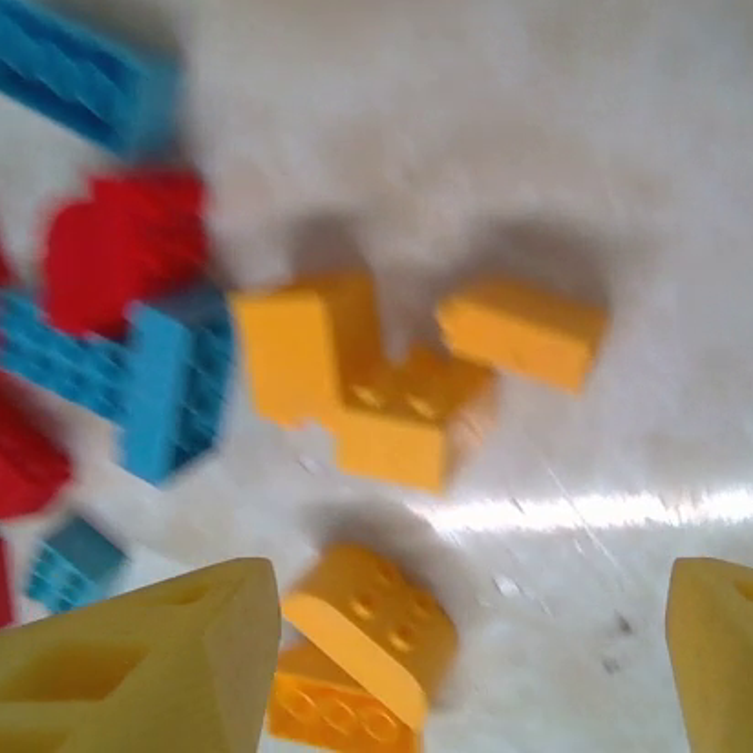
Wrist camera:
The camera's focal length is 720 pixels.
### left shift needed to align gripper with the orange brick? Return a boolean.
True

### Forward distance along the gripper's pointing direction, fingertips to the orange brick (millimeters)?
95mm

